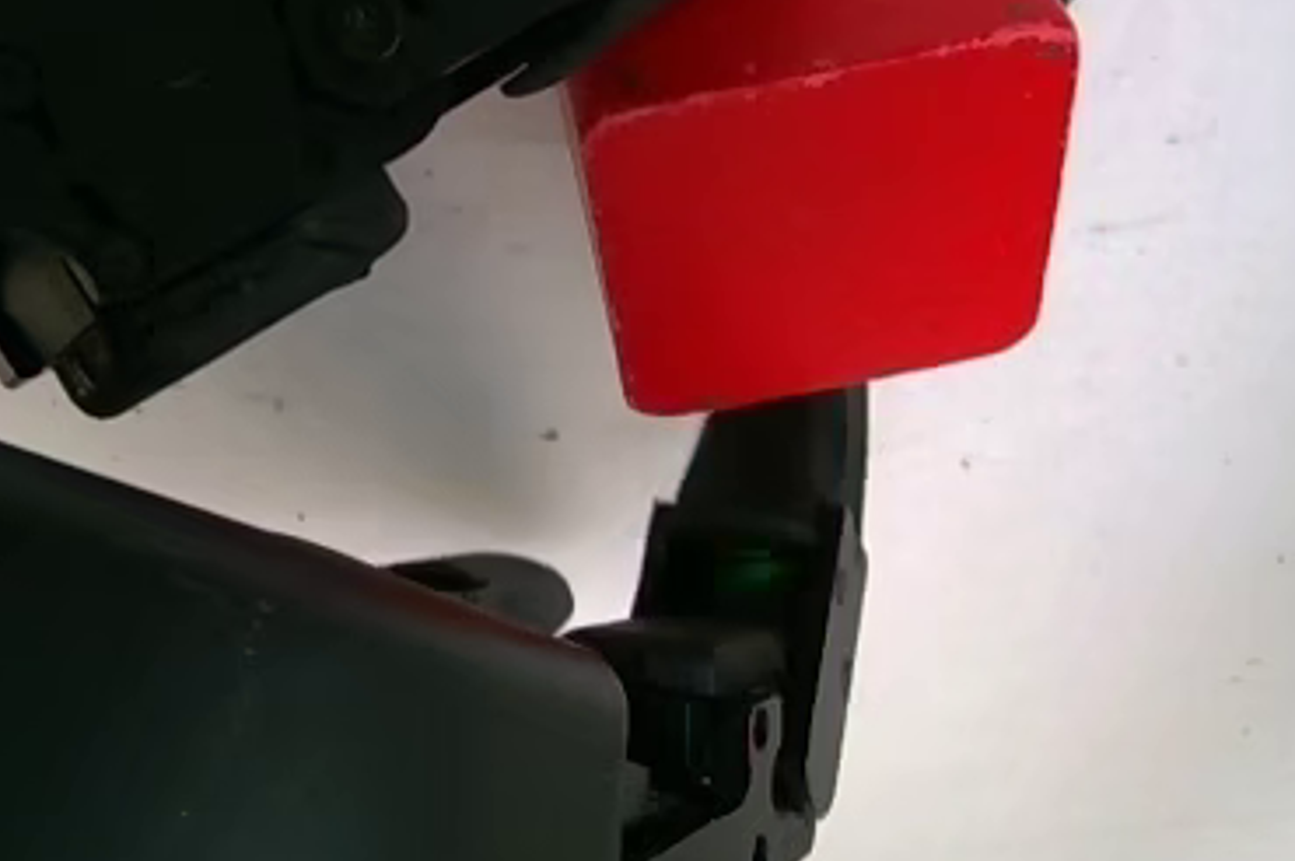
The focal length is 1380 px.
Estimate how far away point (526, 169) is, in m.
0.191
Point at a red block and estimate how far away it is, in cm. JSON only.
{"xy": [820, 152], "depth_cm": 12.7}
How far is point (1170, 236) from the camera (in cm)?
21.8
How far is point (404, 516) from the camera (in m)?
0.251
